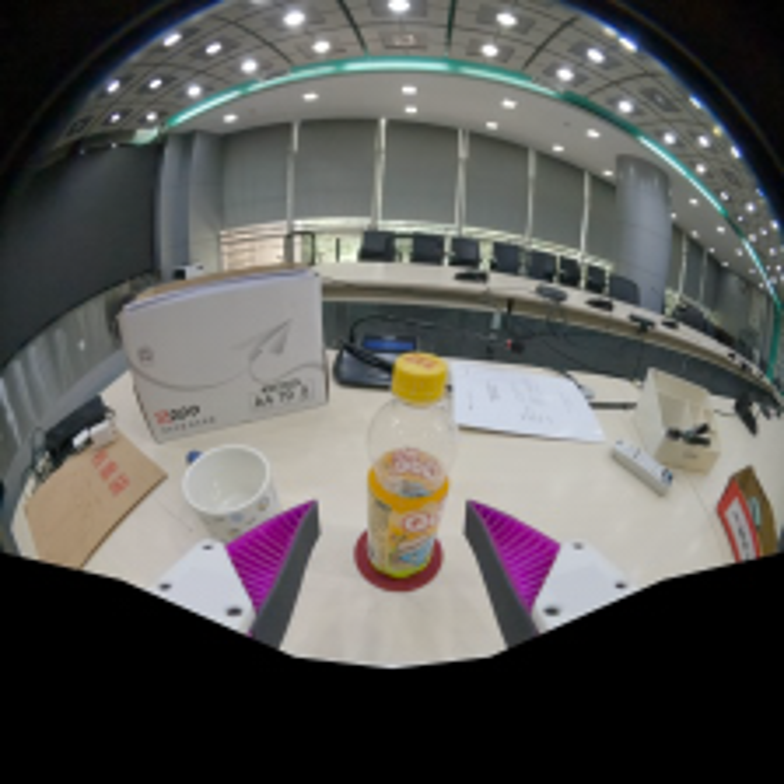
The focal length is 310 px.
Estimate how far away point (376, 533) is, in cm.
22.7
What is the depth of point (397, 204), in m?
4.31
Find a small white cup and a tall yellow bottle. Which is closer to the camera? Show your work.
Small white cup: pixel (232, 488), depth ≈ 31.4 cm
Tall yellow bottle: pixel (411, 439), depth ≈ 17.4 cm
Depths: 17.4 < 31.4
Closer: tall yellow bottle
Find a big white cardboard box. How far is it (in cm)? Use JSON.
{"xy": [211, 351], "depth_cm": 37.2}
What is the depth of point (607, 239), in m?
4.67
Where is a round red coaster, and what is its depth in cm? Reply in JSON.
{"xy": [386, 582], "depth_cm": 25.3}
